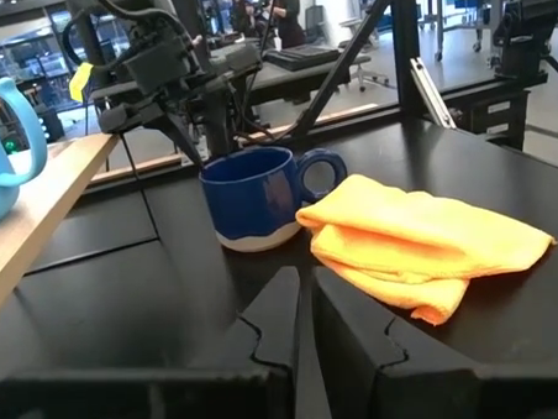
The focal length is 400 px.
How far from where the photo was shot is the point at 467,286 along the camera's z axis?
0.311 m

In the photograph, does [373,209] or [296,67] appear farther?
[296,67]

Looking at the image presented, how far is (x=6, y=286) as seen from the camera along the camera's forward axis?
0.186 m

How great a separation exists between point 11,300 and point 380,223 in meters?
0.414

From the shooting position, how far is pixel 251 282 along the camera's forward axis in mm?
383

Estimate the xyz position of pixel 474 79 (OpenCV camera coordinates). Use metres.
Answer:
(0.398, -0.264, 0.824)

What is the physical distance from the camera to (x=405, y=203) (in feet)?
1.201

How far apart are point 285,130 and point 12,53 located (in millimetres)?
5497

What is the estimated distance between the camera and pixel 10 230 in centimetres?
22.8

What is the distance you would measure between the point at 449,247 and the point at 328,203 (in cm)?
12.3

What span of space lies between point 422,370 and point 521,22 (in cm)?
88.6

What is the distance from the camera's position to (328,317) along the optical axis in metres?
0.084

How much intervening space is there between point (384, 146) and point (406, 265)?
345 millimetres

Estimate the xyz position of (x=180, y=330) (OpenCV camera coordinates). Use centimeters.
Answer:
(-8.5, 10.4, 34.0)

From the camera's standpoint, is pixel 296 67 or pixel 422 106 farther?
pixel 296 67

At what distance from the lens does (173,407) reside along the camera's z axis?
0.036 metres

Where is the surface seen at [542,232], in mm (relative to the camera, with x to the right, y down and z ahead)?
(218, 20, 334)

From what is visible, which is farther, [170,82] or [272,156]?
[272,156]

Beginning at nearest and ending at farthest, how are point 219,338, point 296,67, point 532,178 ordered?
1. point 219,338
2. point 532,178
3. point 296,67

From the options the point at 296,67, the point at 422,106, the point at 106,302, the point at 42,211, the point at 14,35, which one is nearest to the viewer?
the point at 42,211

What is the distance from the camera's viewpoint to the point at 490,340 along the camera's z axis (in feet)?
0.875

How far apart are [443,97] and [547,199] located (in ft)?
1.397

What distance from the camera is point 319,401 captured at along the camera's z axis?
251mm
